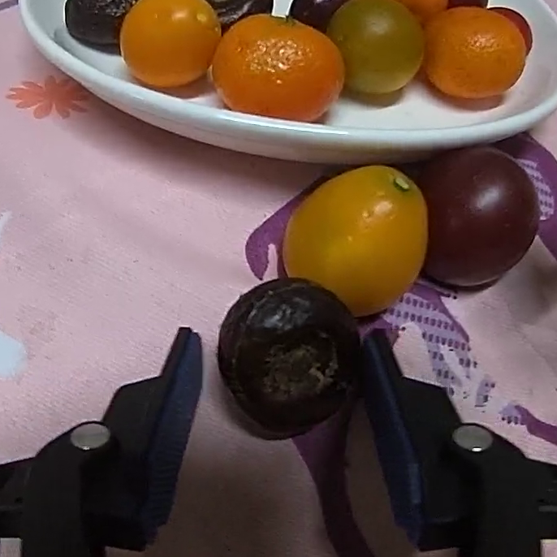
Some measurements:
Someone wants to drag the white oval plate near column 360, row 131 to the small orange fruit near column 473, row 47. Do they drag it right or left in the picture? Right.
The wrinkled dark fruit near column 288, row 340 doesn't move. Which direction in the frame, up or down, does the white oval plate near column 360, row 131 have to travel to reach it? Down.
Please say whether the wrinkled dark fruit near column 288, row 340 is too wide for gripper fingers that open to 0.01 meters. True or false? True.
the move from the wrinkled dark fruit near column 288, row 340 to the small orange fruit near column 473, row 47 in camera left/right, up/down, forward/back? 0.071 meters to the right, then 0.090 meters up, then 0.065 meters forward.
